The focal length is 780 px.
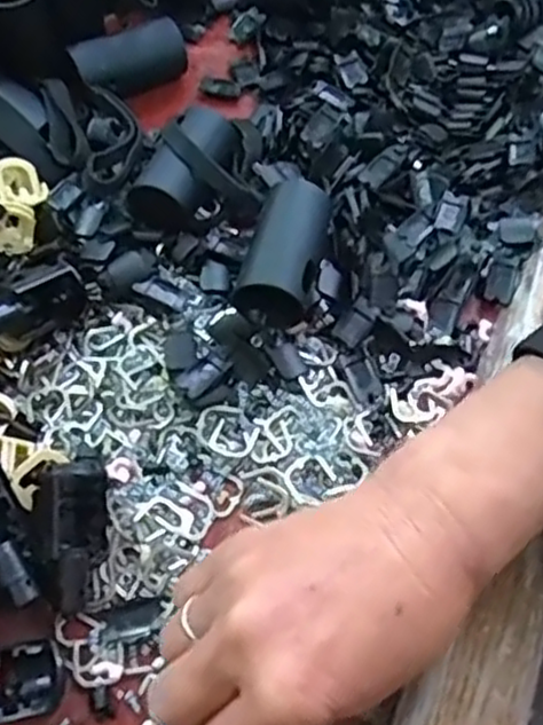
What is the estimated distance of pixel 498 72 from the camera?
39.7 cm

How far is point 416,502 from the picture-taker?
24.5cm

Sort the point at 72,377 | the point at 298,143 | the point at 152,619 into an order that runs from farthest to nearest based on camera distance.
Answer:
the point at 298,143 > the point at 72,377 > the point at 152,619

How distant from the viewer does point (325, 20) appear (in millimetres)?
419

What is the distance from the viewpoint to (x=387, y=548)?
239 mm

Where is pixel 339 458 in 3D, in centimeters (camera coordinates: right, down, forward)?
(2.8, 4.0, 32.2)

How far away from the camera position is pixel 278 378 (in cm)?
33.9

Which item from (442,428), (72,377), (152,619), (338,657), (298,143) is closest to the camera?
(338,657)

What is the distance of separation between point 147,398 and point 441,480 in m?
0.14

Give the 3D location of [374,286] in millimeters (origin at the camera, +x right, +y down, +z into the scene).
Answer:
(48, -35, 359)

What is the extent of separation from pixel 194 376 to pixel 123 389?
0.03 meters

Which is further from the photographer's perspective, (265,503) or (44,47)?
(44,47)

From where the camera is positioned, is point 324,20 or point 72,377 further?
point 324,20

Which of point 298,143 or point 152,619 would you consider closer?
point 152,619

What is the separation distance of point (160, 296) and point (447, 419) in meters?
0.14

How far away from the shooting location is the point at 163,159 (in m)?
0.36

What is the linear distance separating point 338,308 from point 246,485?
9.0cm

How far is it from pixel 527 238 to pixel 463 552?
7.22 inches

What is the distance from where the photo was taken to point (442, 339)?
34.9 cm

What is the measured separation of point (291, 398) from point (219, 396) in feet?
0.10

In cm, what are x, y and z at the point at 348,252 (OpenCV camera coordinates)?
(3.6, -5.1, 35.9)

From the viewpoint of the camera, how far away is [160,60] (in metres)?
0.42

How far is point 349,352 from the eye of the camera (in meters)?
0.35
